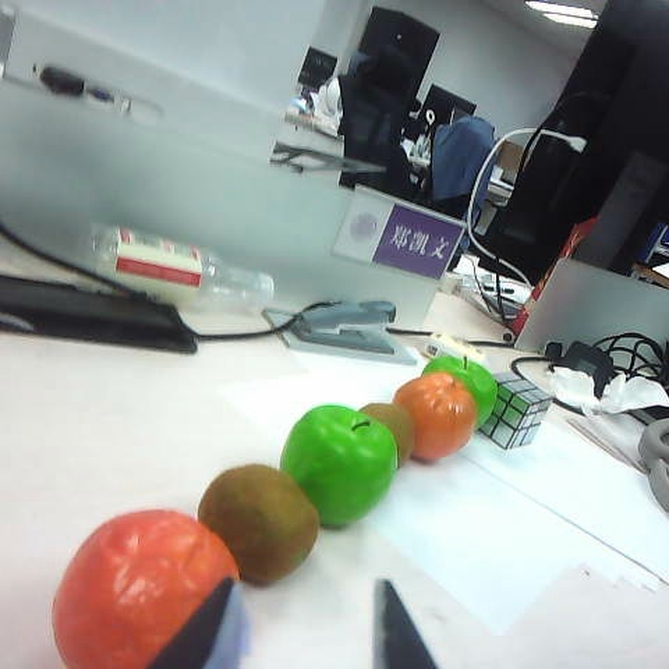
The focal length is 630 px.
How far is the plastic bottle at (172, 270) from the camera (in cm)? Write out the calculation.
Actual size ≈ 19.7 cm
Edge pixels: (92, 247), (270, 300)
Apparent size = sqrt((270 - 92)^2 + (300 - 247)^2) = 186 px
Distance from the camera = focal length * actual size / apparent size = 630 * 19.7 / 186 = 66.7 cm
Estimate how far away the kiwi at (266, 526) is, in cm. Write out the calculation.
Actual size ≈ 6.9 cm
Edge pixels: (224, 471), (297, 566)
Apparent size = sqrt((297 - 224)^2 + (566 - 471)^2) = 120 px
Distance from the camera = focal length * actual size / apparent size = 630 * 6.9 / 120 = 36.2 cm
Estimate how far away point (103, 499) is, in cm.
38.2
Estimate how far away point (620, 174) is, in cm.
109.4
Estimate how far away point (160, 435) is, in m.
0.462
